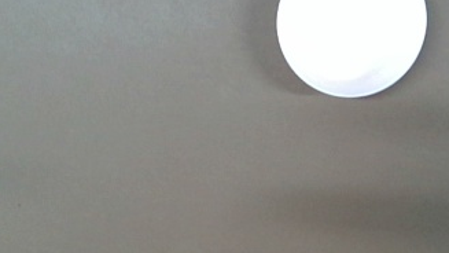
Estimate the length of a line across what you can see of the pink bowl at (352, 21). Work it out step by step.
Real size: about 12.2 cm
Edge pixels: (276, 21), (426, 21)
Apparent size = 426 - 276 = 150 px
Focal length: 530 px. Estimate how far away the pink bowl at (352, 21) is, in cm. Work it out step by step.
Distance = focal length * real size / apparent size = 530 * 12.2 / 150 = 43.1 cm
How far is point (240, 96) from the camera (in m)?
0.481
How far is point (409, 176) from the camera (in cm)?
49.1
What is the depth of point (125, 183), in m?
0.498
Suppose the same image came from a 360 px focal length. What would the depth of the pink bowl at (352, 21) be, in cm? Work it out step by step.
Distance = focal length * real size / apparent size = 360 * 12.2 / 150 = 29.3 cm
